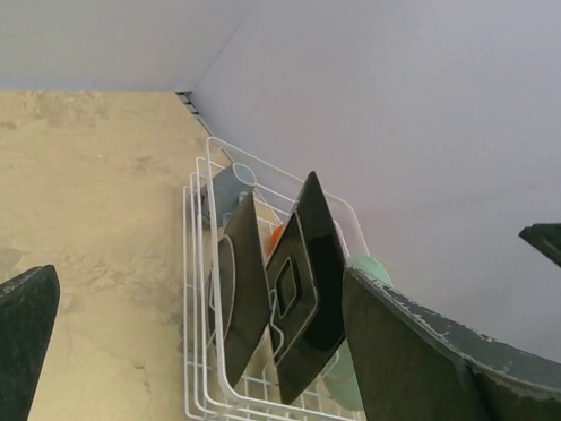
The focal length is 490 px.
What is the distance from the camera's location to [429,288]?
2.869 feet

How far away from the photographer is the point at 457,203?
32.46 inches

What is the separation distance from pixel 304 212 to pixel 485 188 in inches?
14.39

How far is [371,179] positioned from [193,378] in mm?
482

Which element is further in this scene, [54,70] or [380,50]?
[380,50]

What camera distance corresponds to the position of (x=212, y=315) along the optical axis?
590mm

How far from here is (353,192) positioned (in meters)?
0.913

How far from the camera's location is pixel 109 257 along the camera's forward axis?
60.7cm

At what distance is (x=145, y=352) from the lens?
554 millimetres

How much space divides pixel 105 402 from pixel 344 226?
1.839 ft

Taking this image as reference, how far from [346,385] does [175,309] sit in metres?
0.240

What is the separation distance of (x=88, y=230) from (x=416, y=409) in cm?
58.3

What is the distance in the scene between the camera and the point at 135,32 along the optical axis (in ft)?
2.547

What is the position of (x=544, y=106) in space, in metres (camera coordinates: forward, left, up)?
(0.741, -0.375, 0.149)

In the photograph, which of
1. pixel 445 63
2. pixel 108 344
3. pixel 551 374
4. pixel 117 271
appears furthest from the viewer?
pixel 445 63

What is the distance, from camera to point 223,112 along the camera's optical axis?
1.027 meters

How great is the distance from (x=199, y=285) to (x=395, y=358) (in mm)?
593

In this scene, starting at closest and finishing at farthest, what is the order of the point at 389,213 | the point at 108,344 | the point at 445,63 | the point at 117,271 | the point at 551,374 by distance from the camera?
the point at 551,374, the point at 108,344, the point at 117,271, the point at 445,63, the point at 389,213

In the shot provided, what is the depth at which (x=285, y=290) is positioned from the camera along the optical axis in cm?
61.1

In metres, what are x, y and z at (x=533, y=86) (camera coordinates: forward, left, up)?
(0.742, -0.361, 0.179)

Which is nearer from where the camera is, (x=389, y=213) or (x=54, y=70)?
(x=54, y=70)

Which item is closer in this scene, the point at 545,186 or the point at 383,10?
the point at 545,186

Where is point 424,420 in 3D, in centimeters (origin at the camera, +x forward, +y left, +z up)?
(9.3, -2.6, -3.8)
